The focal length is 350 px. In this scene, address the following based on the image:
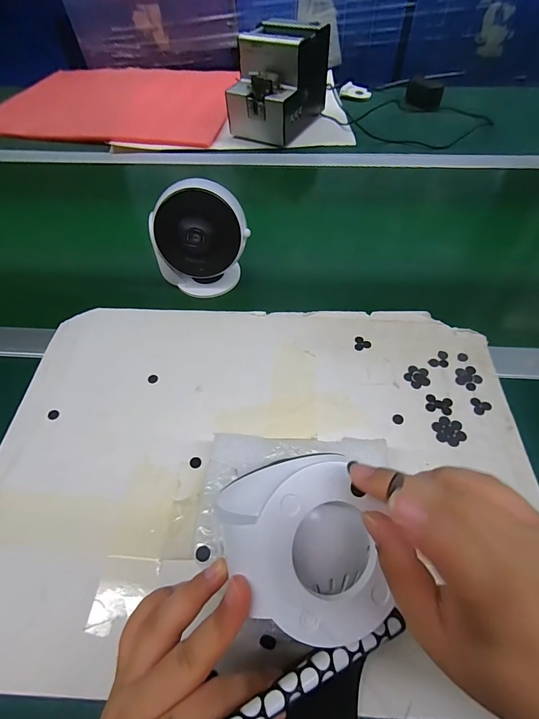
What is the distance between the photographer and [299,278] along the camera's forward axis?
1333 mm

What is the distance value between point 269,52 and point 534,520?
0.778 meters

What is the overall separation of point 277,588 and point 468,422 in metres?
0.261

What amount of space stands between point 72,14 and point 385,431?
1197 millimetres

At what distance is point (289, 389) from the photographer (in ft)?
1.208

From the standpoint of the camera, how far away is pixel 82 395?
37.3cm

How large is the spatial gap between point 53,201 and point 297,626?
898mm

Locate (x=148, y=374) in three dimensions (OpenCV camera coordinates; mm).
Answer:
(-131, 16, 384)

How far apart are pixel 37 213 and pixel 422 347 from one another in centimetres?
79.9

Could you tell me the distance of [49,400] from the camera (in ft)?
1.212

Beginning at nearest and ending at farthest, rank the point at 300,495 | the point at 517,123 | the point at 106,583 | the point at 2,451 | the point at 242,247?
the point at 300,495 → the point at 106,583 → the point at 2,451 → the point at 242,247 → the point at 517,123

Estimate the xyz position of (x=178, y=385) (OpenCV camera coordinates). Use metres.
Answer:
(-0.095, 0.027, 0.374)

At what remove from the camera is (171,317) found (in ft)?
1.389

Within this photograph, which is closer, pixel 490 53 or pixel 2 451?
pixel 2 451

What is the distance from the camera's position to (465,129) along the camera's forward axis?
0.705 meters

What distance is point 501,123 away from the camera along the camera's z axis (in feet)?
2.275

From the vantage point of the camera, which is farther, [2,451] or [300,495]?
[2,451]

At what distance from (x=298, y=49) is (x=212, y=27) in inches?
17.45

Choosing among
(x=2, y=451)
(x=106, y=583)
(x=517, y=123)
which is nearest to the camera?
(x=106, y=583)

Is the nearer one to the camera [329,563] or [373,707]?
[329,563]

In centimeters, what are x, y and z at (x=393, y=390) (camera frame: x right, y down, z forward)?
(12.8, 3.2, 36.7)

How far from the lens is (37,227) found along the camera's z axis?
0.748 metres

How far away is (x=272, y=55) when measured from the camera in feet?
2.051
